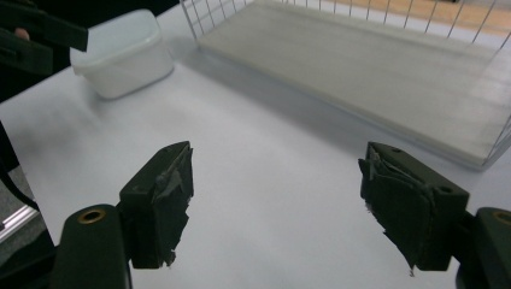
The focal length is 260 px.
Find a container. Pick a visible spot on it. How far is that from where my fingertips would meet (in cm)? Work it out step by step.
Where the fingertips would meet: at (275, 159), depth ≈ 11.2 cm
Container: at (123, 51), depth ≈ 33.4 cm
Ahead = object depth − fingertip depth = 33.4 − 11.2 = 22.2 cm
Right of the fingertips ≈ -17.7 cm
Down from the fingertips ≈ -12.6 cm
Straight-line distance = √(ahead² + right² + down²) = √(22.2² + (-17.7)² + (-12.6)²) = 31.1 cm
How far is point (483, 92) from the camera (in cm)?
24.7
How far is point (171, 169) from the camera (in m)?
0.08
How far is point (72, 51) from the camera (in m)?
0.36
